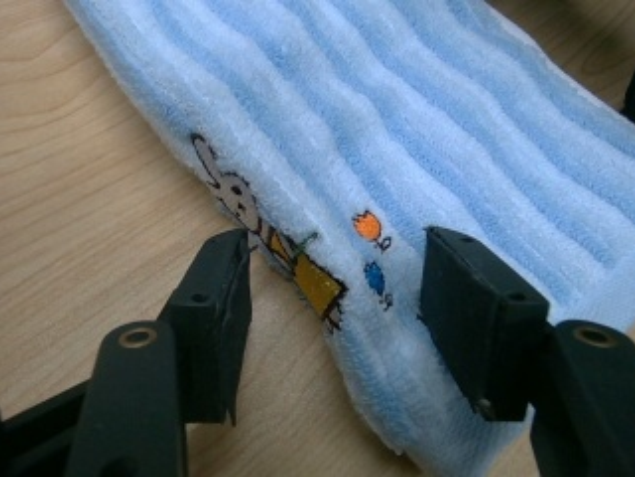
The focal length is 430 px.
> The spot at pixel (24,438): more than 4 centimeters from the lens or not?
Yes.
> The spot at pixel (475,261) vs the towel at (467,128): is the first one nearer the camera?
Yes.
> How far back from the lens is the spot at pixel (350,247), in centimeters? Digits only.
9.8
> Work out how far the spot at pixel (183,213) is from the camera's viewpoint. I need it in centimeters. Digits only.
12.3
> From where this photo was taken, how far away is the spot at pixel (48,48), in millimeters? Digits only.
142
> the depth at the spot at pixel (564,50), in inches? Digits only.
7.2
